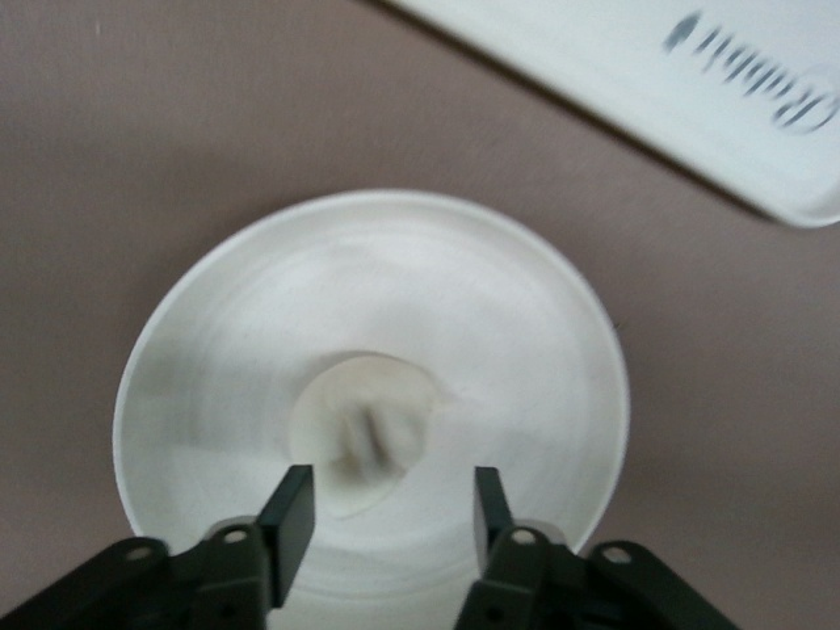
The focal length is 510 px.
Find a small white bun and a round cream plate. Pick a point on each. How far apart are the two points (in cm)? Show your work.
Small white bun: pixel (361, 425), depth: about 20.6 cm
Round cream plate: pixel (211, 330), depth: about 18.4 cm
Difference across the image: about 6.5 cm
Depth difference = 20.6 - 18.4 = 2.2 cm
Distance = sqrt(difference across the image^2 + depth difference^2) = sqrt(6.5^2 + 2.2^2) = 6.9 cm
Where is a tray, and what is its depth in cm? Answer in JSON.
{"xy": [656, 67], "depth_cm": 19.3}
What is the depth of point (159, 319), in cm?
16.6
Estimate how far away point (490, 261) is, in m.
0.194
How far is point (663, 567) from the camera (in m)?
0.104
